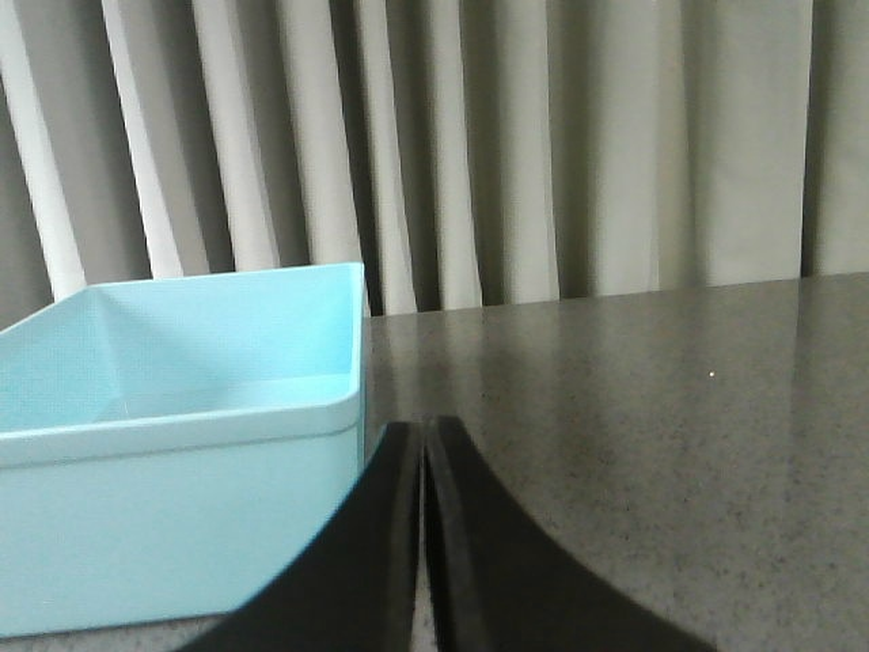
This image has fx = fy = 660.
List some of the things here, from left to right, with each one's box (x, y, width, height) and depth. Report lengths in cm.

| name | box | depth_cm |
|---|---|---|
| light blue plastic bin | [0, 264, 364, 372] | 28.2 |
| white curtain | [0, 0, 869, 326] | 74.8 |

